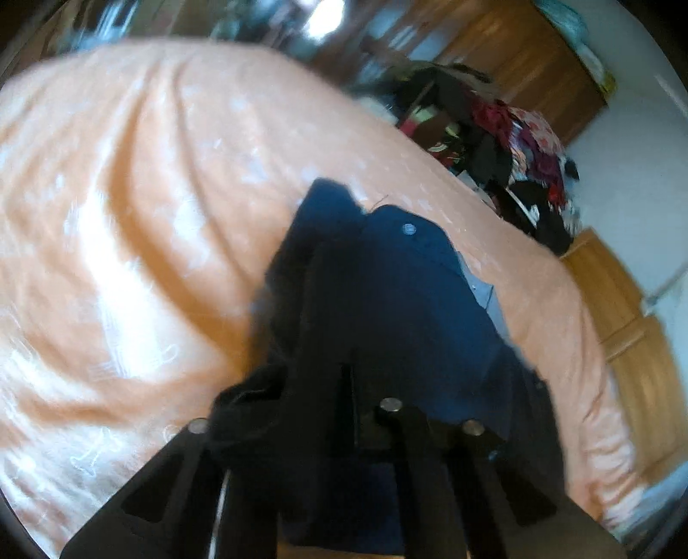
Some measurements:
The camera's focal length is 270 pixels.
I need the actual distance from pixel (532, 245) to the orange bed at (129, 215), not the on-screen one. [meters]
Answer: 1.465
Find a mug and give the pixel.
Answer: Not in this picture.
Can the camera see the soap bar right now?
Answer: No.
